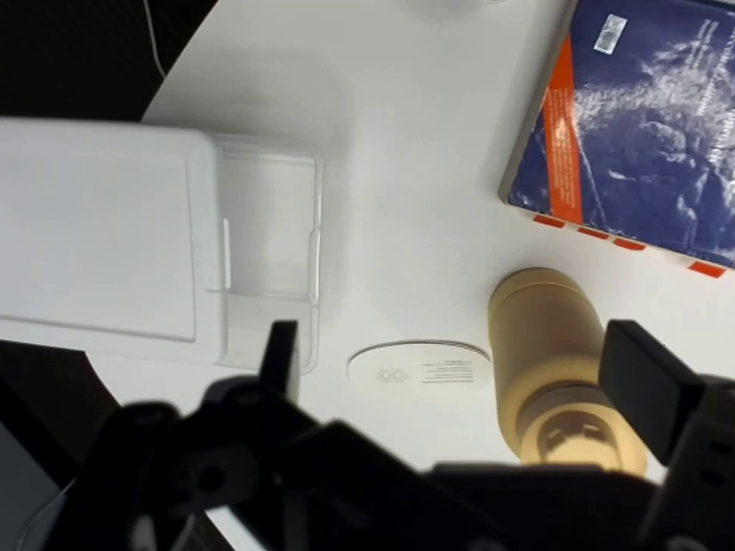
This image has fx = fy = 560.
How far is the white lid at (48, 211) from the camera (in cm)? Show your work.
Real size: about 19.9 cm
Opposite edges: (42, 344), (53, 120)
Size in pixels = sqrt((53 - 42)^2 + (344 - 120)^2) = 224 px
Distance from the camera = focal length * real size / size in pixels = 560 * 19.9 / 224 = 49.8 cm
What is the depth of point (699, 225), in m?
0.477
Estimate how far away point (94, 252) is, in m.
0.478
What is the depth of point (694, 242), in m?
0.483
